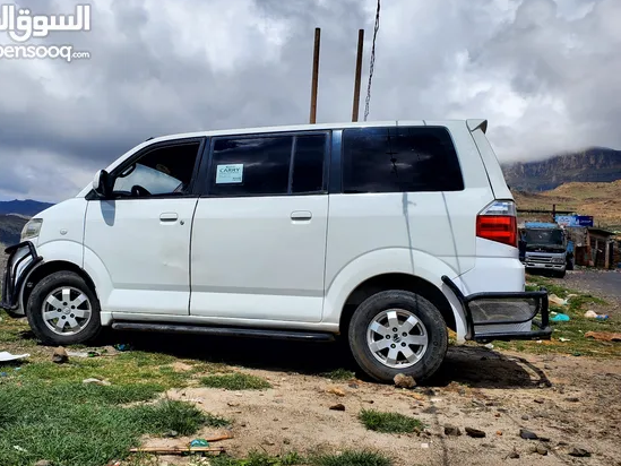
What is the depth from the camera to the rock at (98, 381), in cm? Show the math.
Opposite edges: (82, 380), (110, 383)
True size across the line of sight ≈ 23.3 cm
Size in pixels = √((110 − 82)² + (383 − 380)²) = 28 px
Focal length ≈ 510 px
Distance = focal length × true size ÷ size in pixels = 510 × 23.3 ÷ 28 = 424.4 cm
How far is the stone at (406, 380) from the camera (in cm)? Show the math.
Opposite edges: (393, 379), (416, 384)
True size across the line of sight ≈ 20.3 cm
Size in pixels = √((416 − 393)² + (384 − 379)²) = 24 px
Distance = focal length × true size ÷ size in pixels = 510 × 20.3 ÷ 24 = 431.4 cm
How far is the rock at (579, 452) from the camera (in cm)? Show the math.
Opposite edges: (568, 451), (590, 454)
True size across the line of sight ≈ 13.0 cm
Size in pixels = √((590 − 568)² + (454 − 451)²) = 22 px
Distance = focal length × true size ÷ size in pixels = 510 × 13.0 ÷ 22 = 301.4 cm
